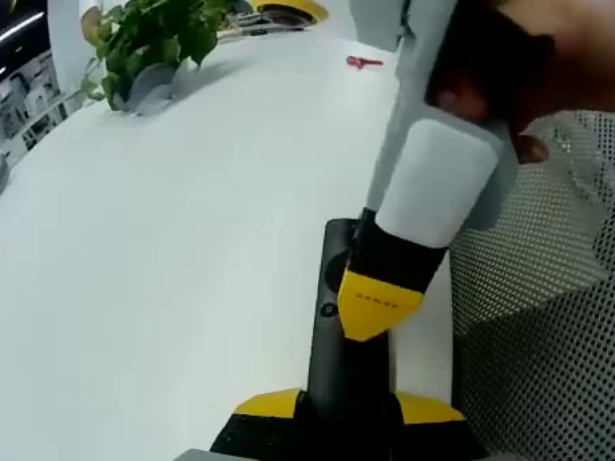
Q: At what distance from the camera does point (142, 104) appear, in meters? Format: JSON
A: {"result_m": 0.427}
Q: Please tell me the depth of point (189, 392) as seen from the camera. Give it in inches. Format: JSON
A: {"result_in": 4.9}
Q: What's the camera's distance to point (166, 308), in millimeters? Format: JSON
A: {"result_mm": 162}
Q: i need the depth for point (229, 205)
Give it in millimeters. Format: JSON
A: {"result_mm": 226}
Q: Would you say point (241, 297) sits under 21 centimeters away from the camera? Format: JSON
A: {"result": true}
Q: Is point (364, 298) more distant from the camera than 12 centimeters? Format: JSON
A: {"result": false}
